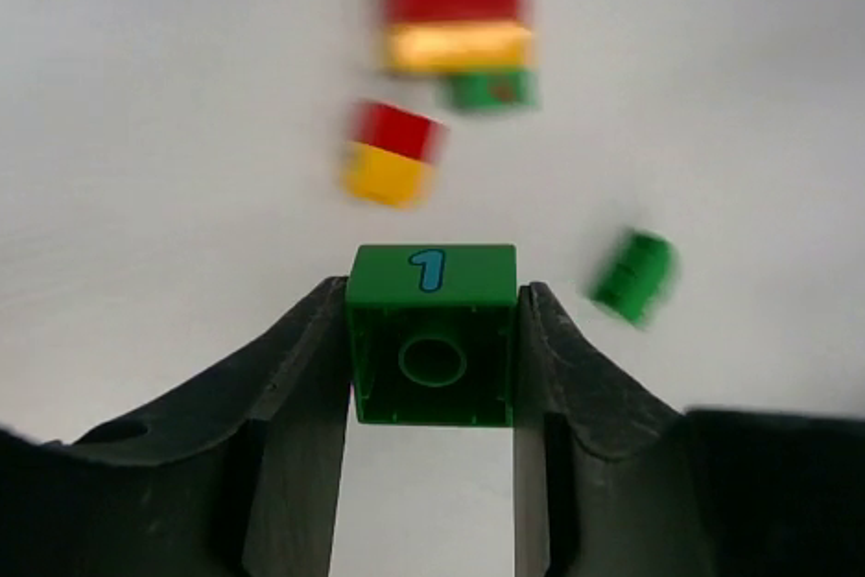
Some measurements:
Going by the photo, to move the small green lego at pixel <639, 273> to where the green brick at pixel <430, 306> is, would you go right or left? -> Left.
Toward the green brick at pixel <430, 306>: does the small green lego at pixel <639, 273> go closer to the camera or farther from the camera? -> Closer.
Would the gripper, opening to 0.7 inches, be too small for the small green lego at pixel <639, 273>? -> Yes.
